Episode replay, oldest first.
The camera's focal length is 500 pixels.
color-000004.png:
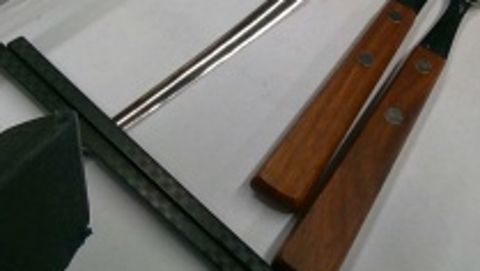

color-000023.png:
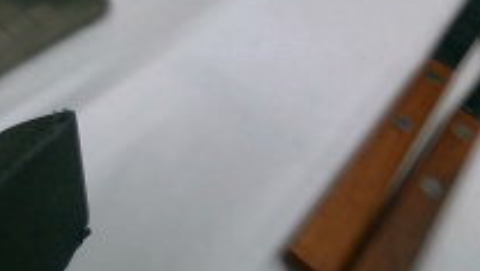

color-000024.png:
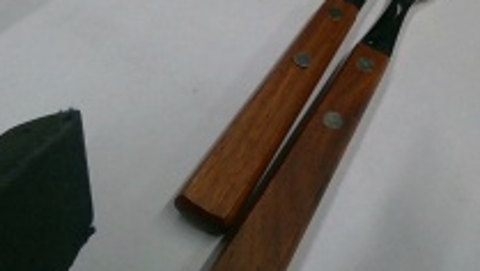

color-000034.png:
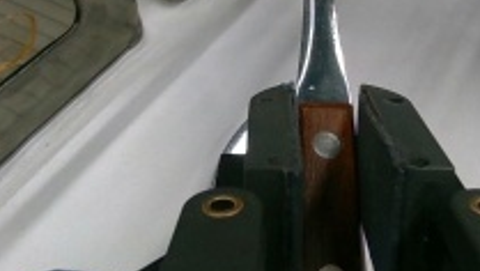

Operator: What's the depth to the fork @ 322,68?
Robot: 10.1 cm
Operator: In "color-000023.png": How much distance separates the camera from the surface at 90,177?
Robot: 16.5 cm
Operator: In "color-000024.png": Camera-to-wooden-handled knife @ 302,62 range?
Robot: 16.0 cm
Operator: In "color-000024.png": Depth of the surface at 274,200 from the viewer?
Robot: 13.1 cm
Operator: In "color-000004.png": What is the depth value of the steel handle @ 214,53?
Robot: 18.1 cm
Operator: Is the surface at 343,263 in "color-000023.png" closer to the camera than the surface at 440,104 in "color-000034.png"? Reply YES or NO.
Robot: YES
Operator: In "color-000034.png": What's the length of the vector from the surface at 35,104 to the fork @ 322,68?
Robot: 13.9 cm
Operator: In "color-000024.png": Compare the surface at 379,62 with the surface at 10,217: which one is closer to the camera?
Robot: the surface at 10,217
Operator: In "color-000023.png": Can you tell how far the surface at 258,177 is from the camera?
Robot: 16.5 cm
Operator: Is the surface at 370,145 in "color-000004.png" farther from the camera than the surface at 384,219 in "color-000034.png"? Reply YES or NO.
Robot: YES
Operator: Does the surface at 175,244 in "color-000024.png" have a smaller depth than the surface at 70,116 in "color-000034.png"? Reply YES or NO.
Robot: YES
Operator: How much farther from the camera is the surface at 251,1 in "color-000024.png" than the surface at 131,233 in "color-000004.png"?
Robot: 4.4 cm
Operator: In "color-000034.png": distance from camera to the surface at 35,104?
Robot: 20.2 cm
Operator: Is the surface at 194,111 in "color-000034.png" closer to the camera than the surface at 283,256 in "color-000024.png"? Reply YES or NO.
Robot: NO
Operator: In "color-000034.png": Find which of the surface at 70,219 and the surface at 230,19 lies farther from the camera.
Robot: the surface at 230,19
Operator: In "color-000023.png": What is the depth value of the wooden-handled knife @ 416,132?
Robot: 16.6 cm
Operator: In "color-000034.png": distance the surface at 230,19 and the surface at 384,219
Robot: 18.9 cm
